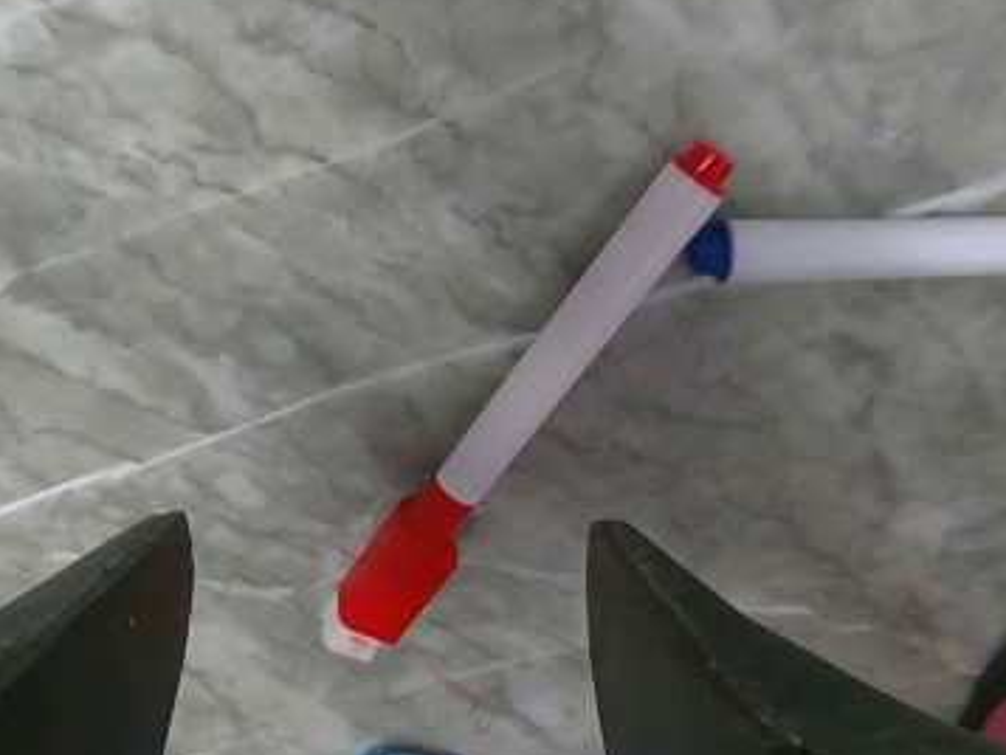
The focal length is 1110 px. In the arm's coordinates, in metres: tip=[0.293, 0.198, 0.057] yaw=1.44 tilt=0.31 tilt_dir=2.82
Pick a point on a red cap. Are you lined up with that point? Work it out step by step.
Red cap: at (404, 567)
Spot straight below the gripper: (377, 369)
Offset right in the picture ≈ 0.004 m
Offset up in the picture ≈ -0.035 m
Picture right, in the arm's axes = (cos(yaw), sin(yaw)) = (cos(1.44), sin(1.44)) = (0.130, 0.991)
Picture up, in the arm's axes = (-sin(yaw), cos(yaw)) = (-0.991, 0.130)
Move = offset right * picture right + offset up * picture up = 0.004 * (0.130, 0.991) + (-0.035) * (-0.991, 0.130) = (0.035, -0.001) m
Goal = tip + move = (0.293, 0.198) + (0.035, -0.001) = (0.328, 0.197) m
Distance to move = sqrt(0.035^2 + (-0.001)^2) = 0.035 m
Lined up (within 0.02 m)? 0.035 >= 0.02, so no
